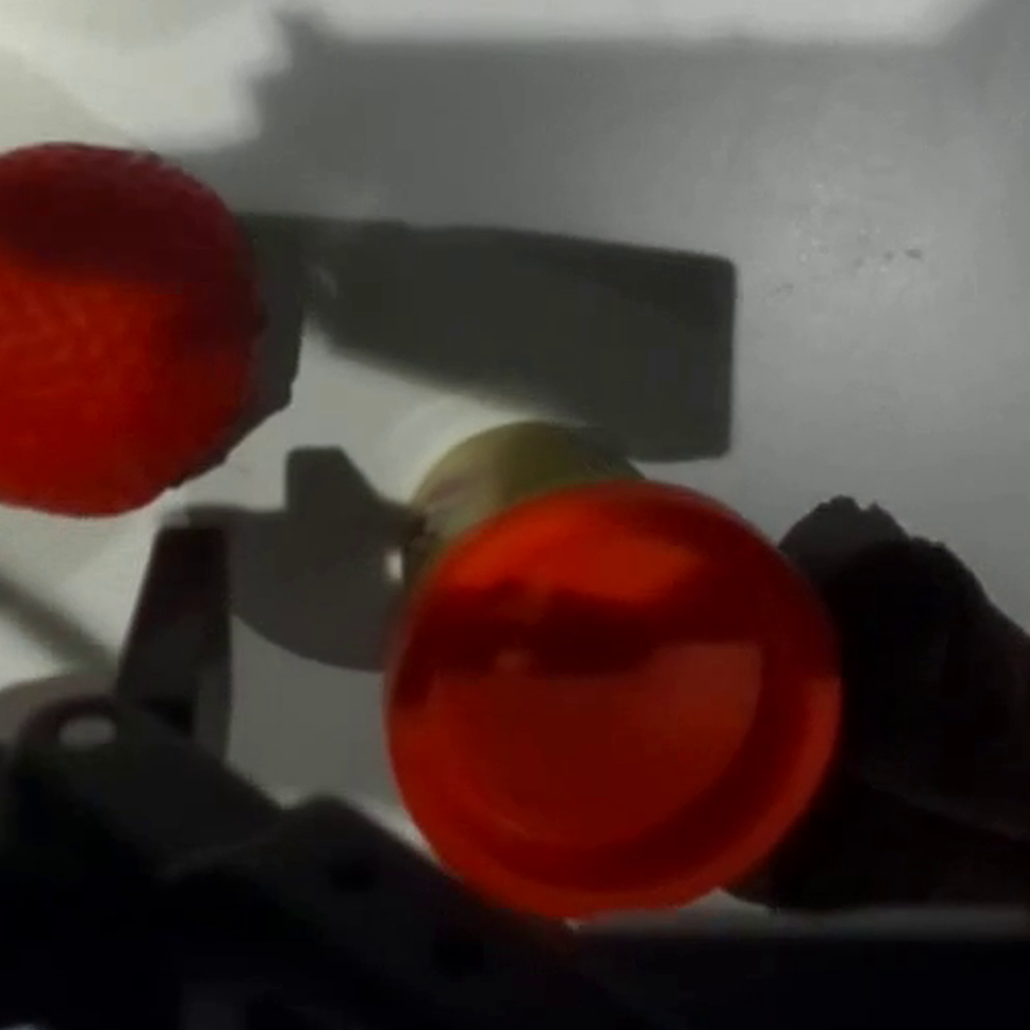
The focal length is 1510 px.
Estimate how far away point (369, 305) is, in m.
0.210
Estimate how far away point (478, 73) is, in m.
0.203
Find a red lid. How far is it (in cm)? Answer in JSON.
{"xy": [610, 707], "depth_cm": 16.9}
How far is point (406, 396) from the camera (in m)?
0.214
